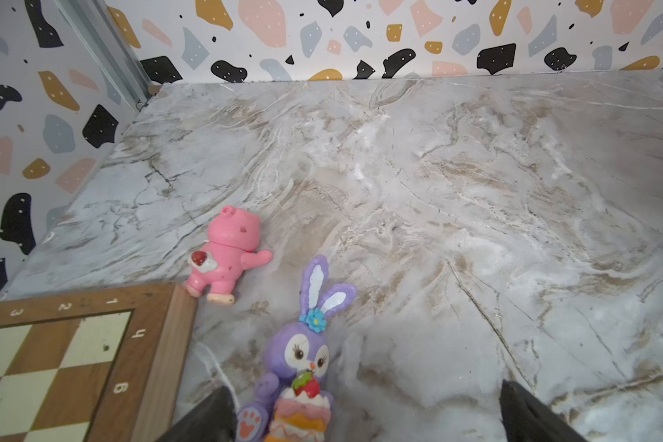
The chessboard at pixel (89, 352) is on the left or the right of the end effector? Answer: left
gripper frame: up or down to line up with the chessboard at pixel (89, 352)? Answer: down
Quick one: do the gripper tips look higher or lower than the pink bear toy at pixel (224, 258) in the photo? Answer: lower
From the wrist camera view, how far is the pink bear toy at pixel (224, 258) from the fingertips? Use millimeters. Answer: 138
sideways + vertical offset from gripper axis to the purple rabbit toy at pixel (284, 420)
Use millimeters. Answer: left by 37, down by 29
